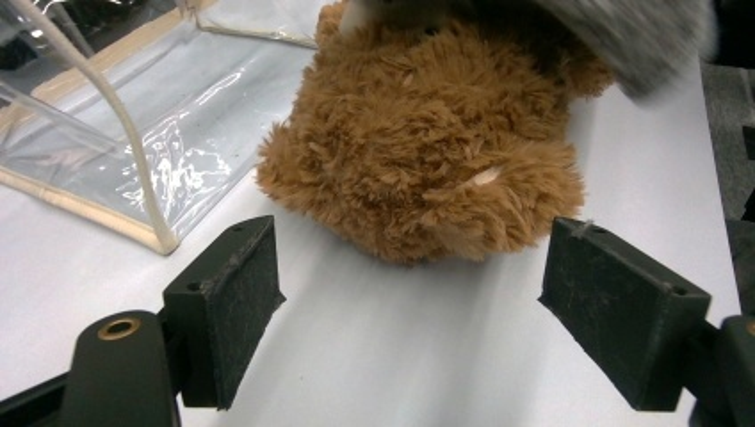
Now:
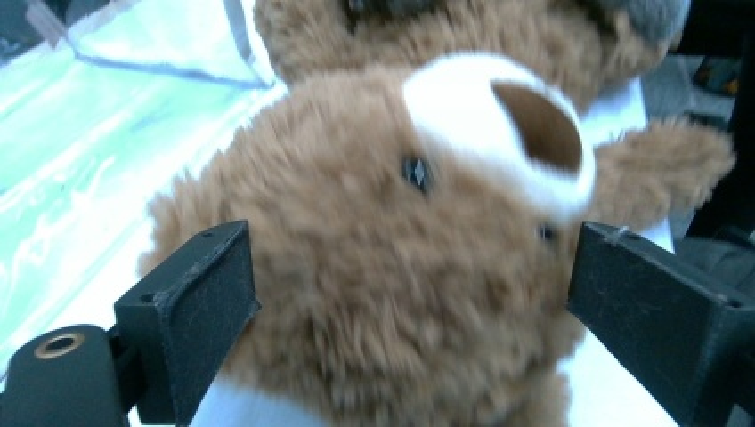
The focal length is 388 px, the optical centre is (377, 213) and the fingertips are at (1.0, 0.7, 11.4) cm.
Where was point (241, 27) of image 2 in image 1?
out of view
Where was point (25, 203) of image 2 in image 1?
[172, 133]
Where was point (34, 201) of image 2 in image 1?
[178, 132]
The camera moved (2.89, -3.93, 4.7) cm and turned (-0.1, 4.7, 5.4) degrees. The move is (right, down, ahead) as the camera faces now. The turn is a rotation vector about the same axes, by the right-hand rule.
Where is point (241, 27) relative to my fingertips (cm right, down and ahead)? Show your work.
Match in image 1: out of view, so can't triangulate
Estimated depth ≈ 26.0 cm
Right of the camera ≈ -9.2 cm
Down from the camera ≈ -12.6 cm
Offset = (right, down, depth) - fingertips = (-9.2, -12.6, 26.0) - (1.0, 0.7, 11.4) = (-10.2, -13.3, 14.6) cm
Between the fingers? no
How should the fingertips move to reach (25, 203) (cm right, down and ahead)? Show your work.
Match in image 1: (172, 133)
Lens distortion: small
With the camera's turn undone = (172, 133) rotated by (0.1, -4.7, -5.4) degrees = (122, 150)
Parallax in x = 122 - 25 = 97 px
Pixels from centre = 122 - 377 = -255 px
Depth = (focal length × move right - pixels from centre × move ahead) / parallax = (388 × 2.89 - (-255) × 4.7) / 97 = (1121.32 - (-1198.5)) / 97 = 2319.82 / 97 = 23.9 cm
Right of the camera ≈ -21.9 cm
Down from the camera ≈ -0.6 cm
Offset = (right, down, depth) - fingertips = (-21.9, -0.6, 23.9) - (1.0, 0.7, 11.4) = (-22.9, -1.3, 12.5) cm
Between the fingers? no
